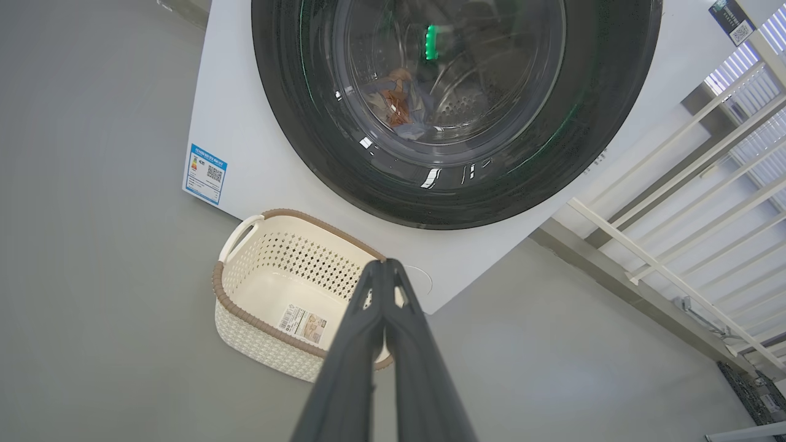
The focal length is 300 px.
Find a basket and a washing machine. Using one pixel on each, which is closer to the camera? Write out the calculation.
Basket: at (287, 269), depth ≈ 57.8 cm
Washing machine: at (416, 118), depth ≈ 51.2 cm
Compare the depths: 51.2 < 57.8
Closer: washing machine
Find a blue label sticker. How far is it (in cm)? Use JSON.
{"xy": [206, 166], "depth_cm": 53.1}
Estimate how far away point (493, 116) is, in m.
0.448
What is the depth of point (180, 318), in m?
0.438
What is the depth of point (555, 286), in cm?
120.0
